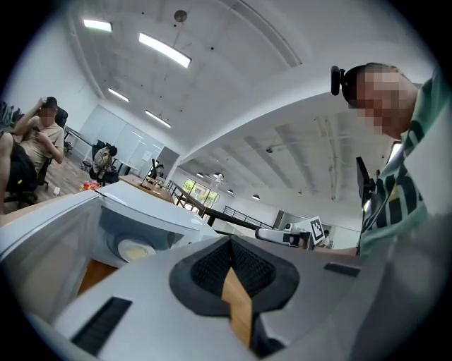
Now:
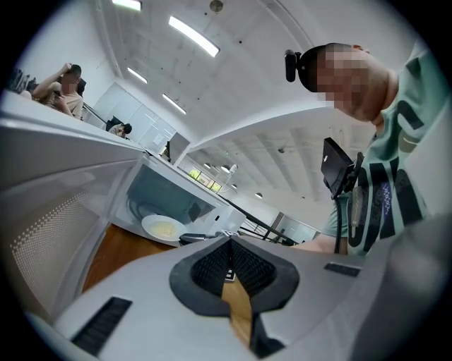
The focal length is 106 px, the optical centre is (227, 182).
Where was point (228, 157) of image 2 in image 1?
[219, 164]
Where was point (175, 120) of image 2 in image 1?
[161, 135]
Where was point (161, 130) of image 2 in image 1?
[149, 145]
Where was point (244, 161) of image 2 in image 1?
[236, 165]
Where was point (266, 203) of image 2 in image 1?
[264, 203]
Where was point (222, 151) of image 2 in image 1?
[212, 158]
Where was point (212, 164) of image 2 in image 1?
[205, 173]
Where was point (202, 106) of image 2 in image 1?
[186, 117]
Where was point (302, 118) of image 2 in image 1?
[282, 115]
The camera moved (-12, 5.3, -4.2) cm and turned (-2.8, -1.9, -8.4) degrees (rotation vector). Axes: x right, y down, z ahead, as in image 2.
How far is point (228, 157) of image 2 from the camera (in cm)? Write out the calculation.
In image 1: (219, 164)
Lens distortion: small
With the camera's turn undone = (219, 164) rotated by (2.8, 1.9, 8.4) degrees = (226, 158)
Parallax in x = 226 − 228 = -2 px, too small to triangulate
Depth by eye ≈ 661.1 cm
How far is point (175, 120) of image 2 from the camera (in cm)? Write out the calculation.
In image 1: (161, 135)
Lens distortion: too large to triangulate
Depth by eye ≈ 433.2 cm
